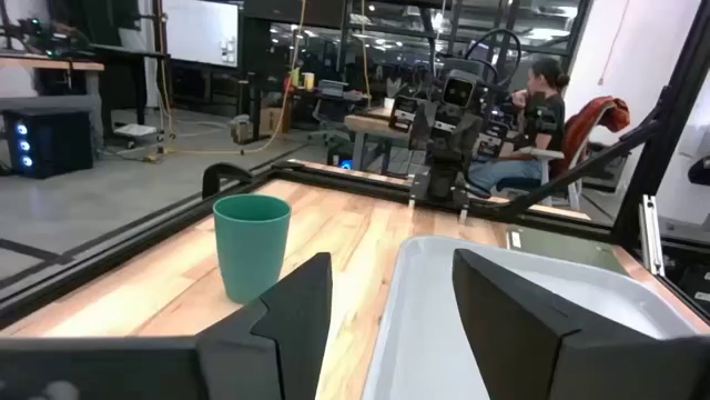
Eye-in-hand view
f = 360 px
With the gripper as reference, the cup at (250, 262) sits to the left.
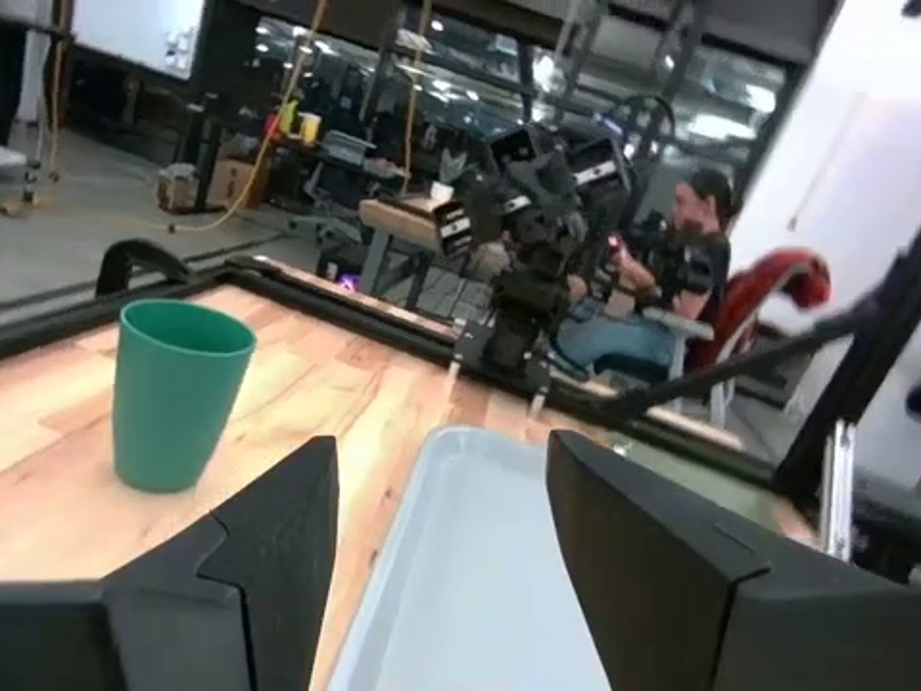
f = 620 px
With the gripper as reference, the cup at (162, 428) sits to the left.
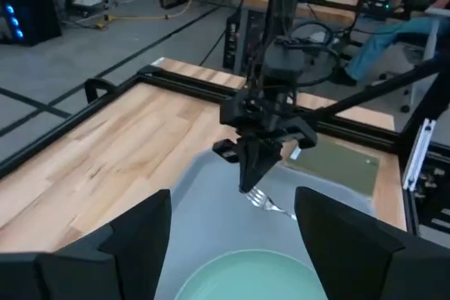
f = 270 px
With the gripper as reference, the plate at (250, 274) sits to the right.
